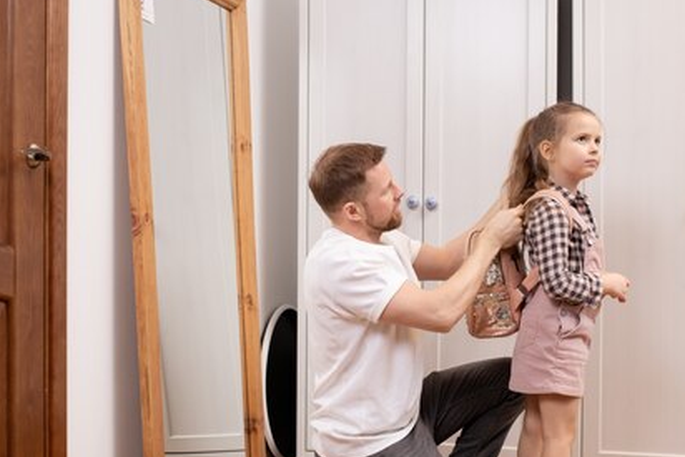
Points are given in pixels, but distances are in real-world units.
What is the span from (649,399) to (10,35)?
2111mm

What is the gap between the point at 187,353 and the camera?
2.68 meters

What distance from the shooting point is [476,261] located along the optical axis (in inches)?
94.0

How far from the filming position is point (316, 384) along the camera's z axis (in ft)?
8.24

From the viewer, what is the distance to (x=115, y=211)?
8.09 ft

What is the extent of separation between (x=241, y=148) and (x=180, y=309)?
2.16 feet

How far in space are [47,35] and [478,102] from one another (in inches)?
58.5

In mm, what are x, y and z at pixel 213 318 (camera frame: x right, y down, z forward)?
(-369, 257, 2855)

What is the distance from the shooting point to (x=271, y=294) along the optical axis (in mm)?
3528

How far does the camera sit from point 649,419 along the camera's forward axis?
10.0 feet

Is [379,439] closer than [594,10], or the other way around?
[379,439]

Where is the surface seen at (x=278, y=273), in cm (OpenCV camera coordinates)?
(-23, 16, 361)

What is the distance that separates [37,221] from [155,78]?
0.64 m

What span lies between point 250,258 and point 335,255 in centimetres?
77

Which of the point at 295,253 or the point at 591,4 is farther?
the point at 295,253

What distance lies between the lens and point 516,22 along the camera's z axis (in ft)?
10.5

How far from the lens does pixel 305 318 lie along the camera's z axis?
10.8 feet

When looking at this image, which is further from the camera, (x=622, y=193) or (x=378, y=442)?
(x=622, y=193)

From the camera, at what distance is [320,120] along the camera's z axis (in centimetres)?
332

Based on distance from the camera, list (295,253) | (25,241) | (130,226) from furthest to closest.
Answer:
(295,253), (130,226), (25,241)

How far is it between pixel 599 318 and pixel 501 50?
2.92 feet

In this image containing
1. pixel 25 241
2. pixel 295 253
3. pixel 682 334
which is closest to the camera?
pixel 25 241

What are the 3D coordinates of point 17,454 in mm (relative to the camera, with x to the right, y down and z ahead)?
(-678, 471, 2061)
